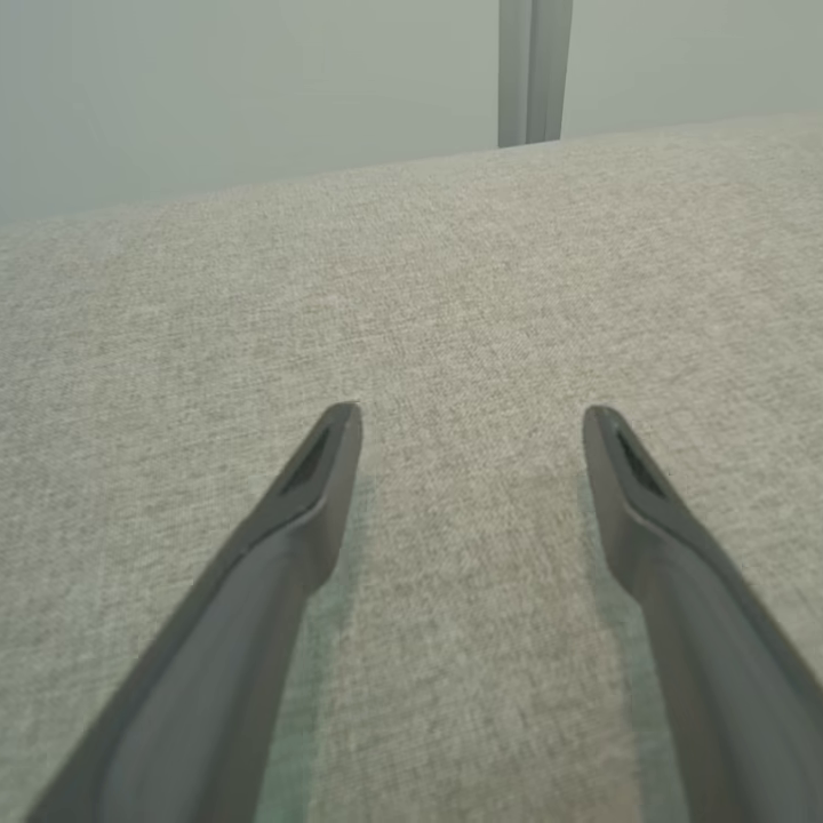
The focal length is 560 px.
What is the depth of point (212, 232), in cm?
20.6
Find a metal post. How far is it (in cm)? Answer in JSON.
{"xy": [530, 70], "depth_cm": 54.3}
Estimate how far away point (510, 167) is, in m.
0.25
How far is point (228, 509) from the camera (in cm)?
11.0
